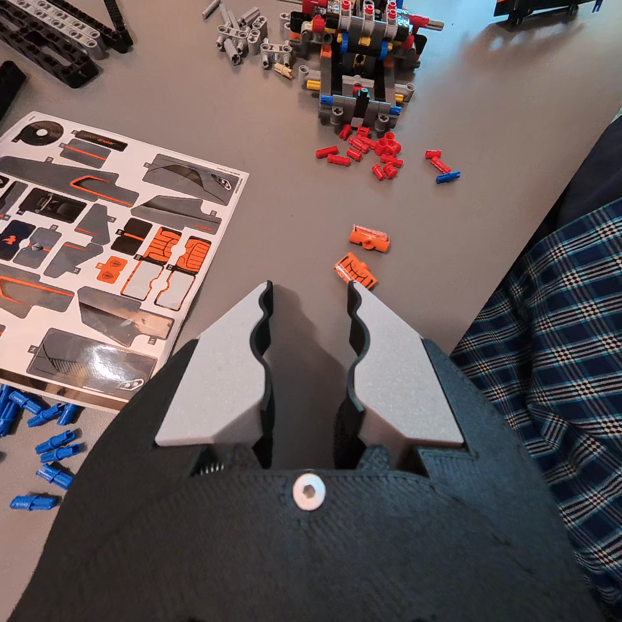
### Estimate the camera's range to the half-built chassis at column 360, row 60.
19.2 cm

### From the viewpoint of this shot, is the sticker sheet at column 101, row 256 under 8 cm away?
No

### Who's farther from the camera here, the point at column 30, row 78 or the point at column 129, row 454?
The point at column 30, row 78

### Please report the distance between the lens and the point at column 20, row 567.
11.4 cm

